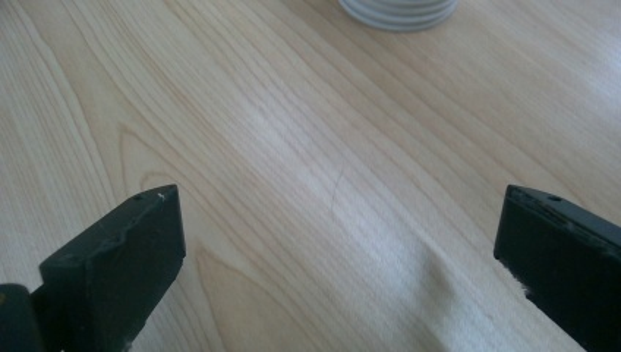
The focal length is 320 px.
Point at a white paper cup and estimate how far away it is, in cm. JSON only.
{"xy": [391, 15], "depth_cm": 16.4}
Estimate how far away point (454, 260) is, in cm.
11.9
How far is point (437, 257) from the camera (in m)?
0.120
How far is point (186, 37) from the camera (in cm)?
17.4
